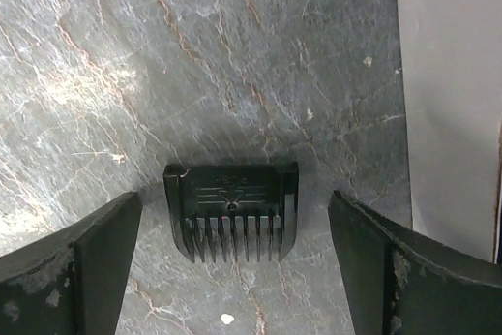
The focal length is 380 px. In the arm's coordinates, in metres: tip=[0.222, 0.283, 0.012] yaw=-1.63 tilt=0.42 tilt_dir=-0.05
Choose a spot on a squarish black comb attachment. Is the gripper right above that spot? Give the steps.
Squarish black comb attachment: at (231, 211)
Spot straight below the gripper: (234, 204)
Offset right in the image ≈ -0.001 m
Offset up in the image ≈ -0.001 m
Image right, in the arm's axes = (cos(yaw), sin(yaw)) = (cos(-1.63), sin(-1.63)) = (-0.059, -0.998)
Image up, in the arm's axes = (-sin(yaw), cos(yaw)) = (0.998, -0.059)
Move = offset right × image right + offset up × image up = -0.001 × (-0.059, -0.998) + (-0.001) × (0.998, -0.059) = (-0.001, 0.001) m
Goal = tip + move = (0.222, 0.283) + (-0.001, 0.001) = (0.221, 0.284) m
Length of the move = √((-0.001)² + 0.001²) = 0.001 m
Lined up (within 0.02 m)? 0.001 < 0.02, so yes
